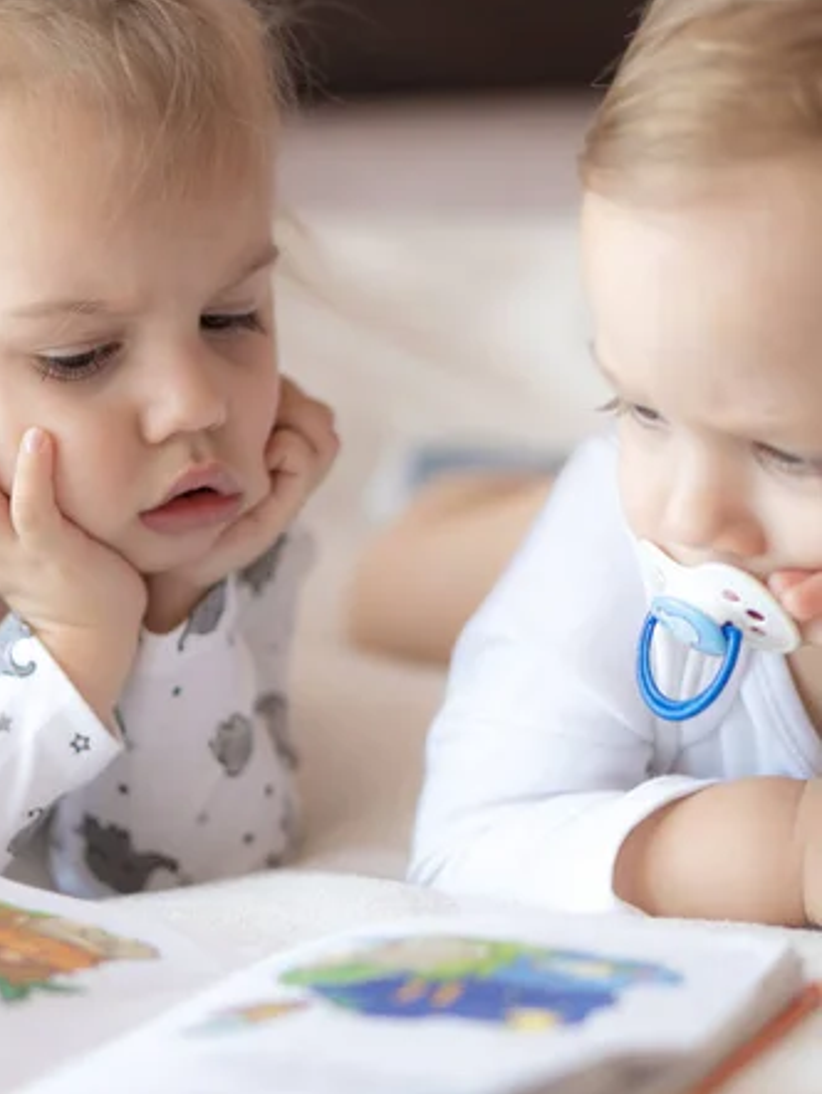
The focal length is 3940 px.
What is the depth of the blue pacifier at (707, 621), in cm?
93.6
